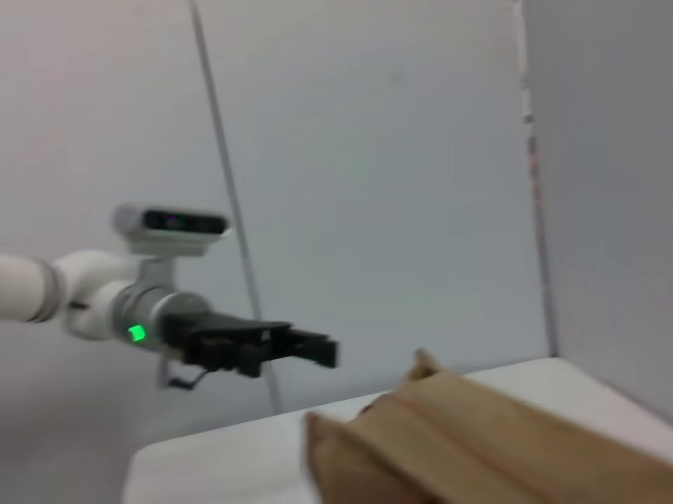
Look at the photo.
Q1. Estimate how far from the lens the surface at (629, 221) is. Measure in inches. Roughly is fine. Digits only.
A1. 28

Q2. What's the camera depth reading for the surface at (579, 374)? Measure in inches. Roughly is fine. Digits only.
A2. 33

Q3. Estimate depth: the surface at (426, 28). Measure in inches. Roughly is fine. Digits only.
A3. 33

Q4. How far away does the surface at (309, 421) sit from the point where this was shot? Measure in inches. Roughly is fine. Digits only.
A4. 14

Q5. How far is the surface at (396, 359) from where the picture was taken? Measure in inches. Roughly is fine. Digits only.
A5. 35

